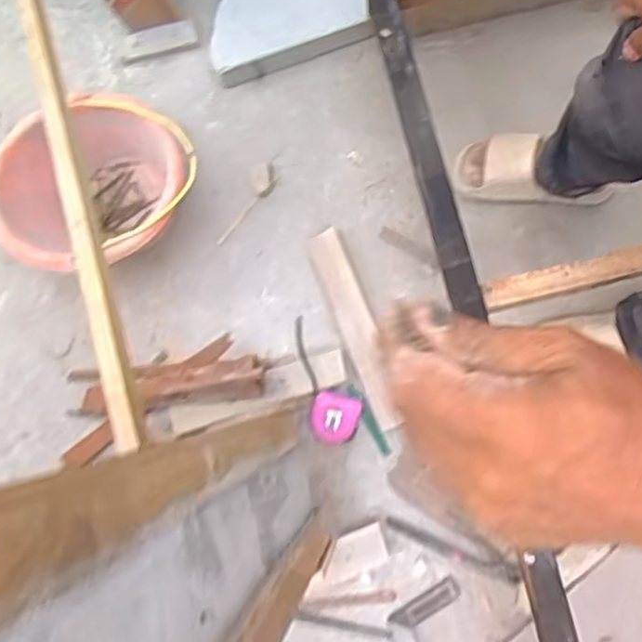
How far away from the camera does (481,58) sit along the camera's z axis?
1.289 meters

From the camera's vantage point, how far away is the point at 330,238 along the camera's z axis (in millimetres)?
1293

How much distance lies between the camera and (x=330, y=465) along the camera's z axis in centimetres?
129.1

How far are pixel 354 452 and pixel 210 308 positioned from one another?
35.6 cm

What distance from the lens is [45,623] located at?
0.355 meters

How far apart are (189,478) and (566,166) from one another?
73.6 centimetres

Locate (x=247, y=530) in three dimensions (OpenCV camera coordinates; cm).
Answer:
(-5.8, 17.5, 72.3)

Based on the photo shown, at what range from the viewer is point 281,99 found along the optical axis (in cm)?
134.1

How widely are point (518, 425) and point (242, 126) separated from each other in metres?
1.169

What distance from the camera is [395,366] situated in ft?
0.929

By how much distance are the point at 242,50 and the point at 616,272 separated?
0.776 metres

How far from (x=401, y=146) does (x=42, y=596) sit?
1.092 m

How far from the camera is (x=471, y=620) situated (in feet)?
4.039

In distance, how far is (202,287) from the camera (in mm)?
1337

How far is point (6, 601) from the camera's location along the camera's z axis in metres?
0.323

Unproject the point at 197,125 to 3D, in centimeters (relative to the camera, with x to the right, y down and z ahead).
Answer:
(-23.1, -38.0, 133.8)

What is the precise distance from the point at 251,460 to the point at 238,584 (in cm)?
14.4

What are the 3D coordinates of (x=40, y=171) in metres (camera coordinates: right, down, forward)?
(-0.444, -0.255, 1.188)
